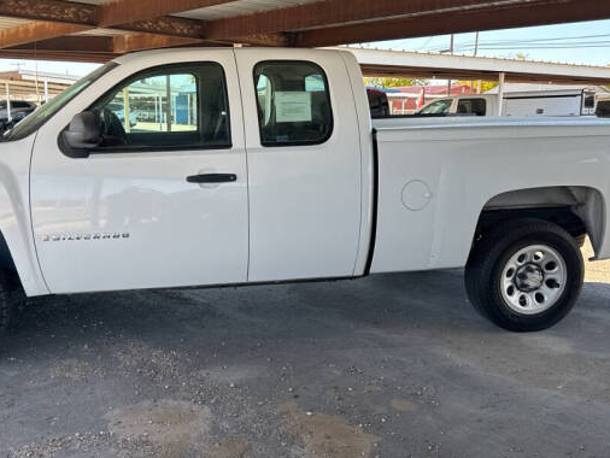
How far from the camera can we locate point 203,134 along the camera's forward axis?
4.70m

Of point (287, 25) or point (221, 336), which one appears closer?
point (221, 336)

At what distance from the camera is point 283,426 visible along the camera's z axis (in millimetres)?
3870

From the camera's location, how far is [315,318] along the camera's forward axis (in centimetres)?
575

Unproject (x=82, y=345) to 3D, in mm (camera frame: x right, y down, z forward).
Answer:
(-1704, 891, 5015)

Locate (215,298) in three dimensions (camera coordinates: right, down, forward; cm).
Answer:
(-85, 65, 627)

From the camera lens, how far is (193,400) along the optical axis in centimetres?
415

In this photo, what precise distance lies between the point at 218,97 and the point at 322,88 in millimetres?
769

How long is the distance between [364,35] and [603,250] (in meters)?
5.18

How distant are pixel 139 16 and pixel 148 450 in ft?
20.7

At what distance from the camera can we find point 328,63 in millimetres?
5006

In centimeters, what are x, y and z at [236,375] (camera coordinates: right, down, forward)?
(-47, 100, 455)

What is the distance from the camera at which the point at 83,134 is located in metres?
4.24

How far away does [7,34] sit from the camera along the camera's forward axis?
1135 centimetres

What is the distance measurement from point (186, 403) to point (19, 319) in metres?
2.22

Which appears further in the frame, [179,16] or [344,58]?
[179,16]

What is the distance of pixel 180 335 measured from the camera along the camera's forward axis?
208 inches

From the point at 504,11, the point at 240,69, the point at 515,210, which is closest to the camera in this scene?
the point at 240,69

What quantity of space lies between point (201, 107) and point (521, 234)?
2.68 meters

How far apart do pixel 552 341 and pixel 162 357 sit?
119 inches

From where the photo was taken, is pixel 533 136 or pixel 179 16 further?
pixel 179 16

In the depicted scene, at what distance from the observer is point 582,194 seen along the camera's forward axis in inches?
220

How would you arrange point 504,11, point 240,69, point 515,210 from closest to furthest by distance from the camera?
point 240,69
point 515,210
point 504,11
